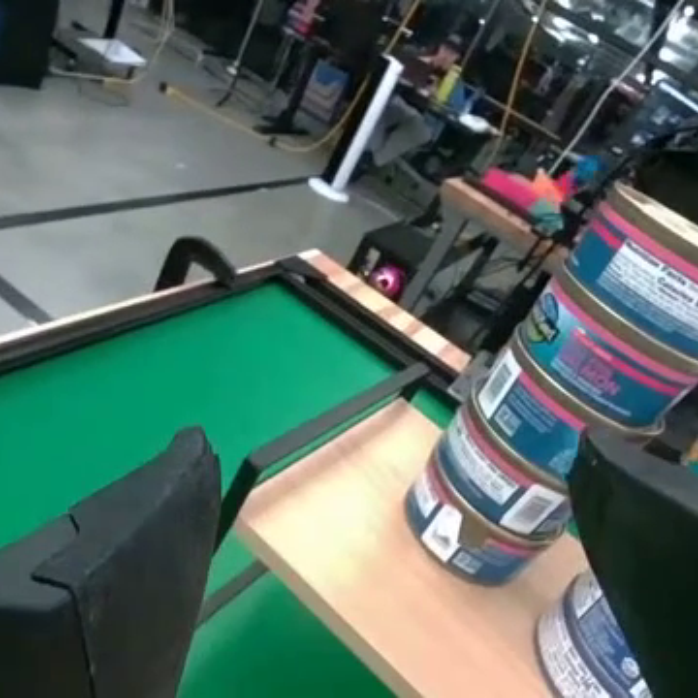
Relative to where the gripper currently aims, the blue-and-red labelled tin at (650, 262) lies 118 millimeters to the right and 4 millimeters up.
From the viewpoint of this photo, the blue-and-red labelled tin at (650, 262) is 256 millimeters away.
